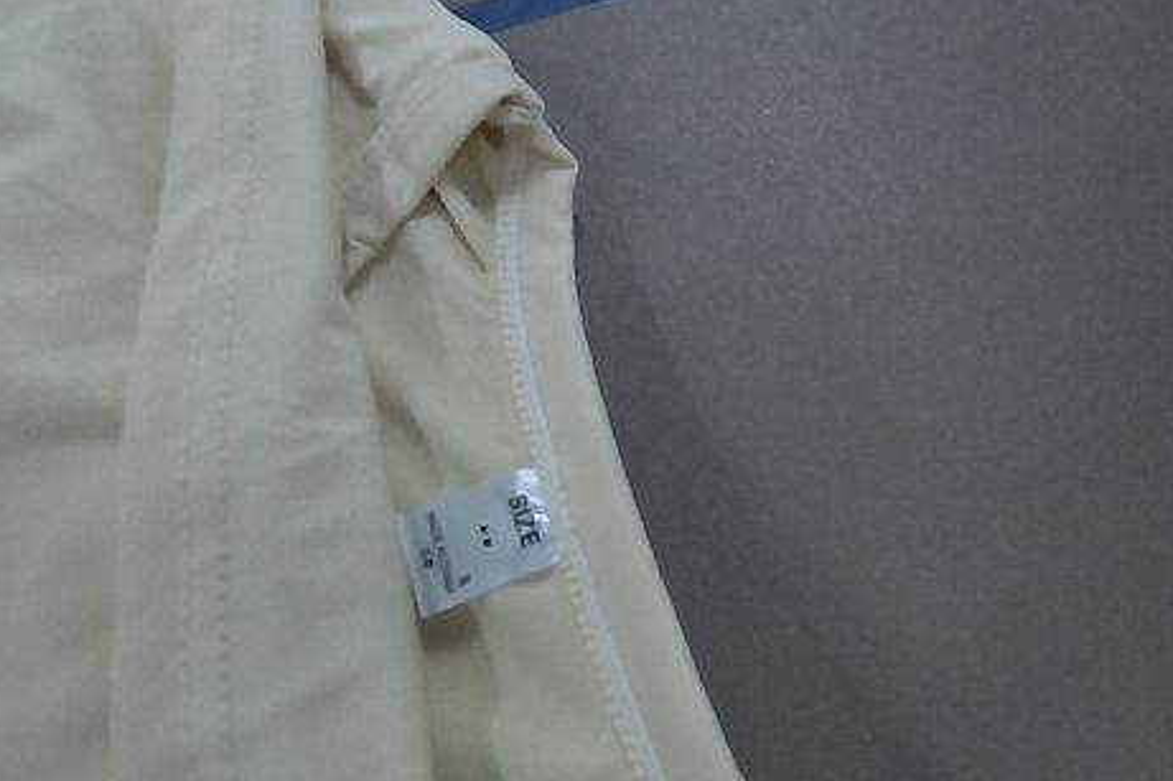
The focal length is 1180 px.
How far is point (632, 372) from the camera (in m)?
0.23
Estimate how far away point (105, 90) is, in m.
0.24
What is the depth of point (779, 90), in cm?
25.4
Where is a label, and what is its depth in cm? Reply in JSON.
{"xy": [477, 538], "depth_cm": 19.9}
